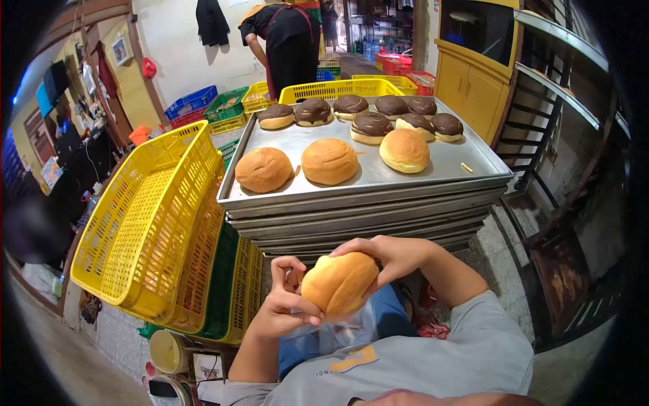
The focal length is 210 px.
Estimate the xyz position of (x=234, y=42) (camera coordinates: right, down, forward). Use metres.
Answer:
(-0.915, -1.678, 1.637)

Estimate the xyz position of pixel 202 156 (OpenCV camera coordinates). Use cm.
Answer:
(-35.1, -12.7, 55.2)

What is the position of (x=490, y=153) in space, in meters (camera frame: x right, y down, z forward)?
(0.490, -0.126, 0.434)

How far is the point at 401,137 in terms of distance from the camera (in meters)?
0.404

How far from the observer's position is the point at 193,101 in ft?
6.069

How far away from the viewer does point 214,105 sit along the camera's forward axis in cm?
192.0

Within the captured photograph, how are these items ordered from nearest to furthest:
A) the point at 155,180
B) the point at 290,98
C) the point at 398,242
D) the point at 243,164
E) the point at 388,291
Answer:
the point at 398,242, the point at 243,164, the point at 388,291, the point at 155,180, the point at 290,98

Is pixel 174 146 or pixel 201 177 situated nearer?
pixel 201 177

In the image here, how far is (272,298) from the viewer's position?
228mm

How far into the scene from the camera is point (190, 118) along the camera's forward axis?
1.932 metres

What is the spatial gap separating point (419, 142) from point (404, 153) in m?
0.045

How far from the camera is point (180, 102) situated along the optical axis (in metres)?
2.028

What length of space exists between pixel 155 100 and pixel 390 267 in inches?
131.46

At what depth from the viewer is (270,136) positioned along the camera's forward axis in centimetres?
58.0

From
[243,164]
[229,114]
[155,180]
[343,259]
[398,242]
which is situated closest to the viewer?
[343,259]

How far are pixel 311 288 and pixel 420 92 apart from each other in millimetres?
2000

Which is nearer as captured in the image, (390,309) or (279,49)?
(390,309)

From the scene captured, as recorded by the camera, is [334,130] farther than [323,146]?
Yes

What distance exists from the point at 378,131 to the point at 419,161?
0.129 m

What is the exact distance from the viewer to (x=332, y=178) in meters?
0.386

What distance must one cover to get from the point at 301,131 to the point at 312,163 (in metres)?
0.231

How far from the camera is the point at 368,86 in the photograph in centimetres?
105.5

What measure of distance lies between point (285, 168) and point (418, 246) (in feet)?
0.927
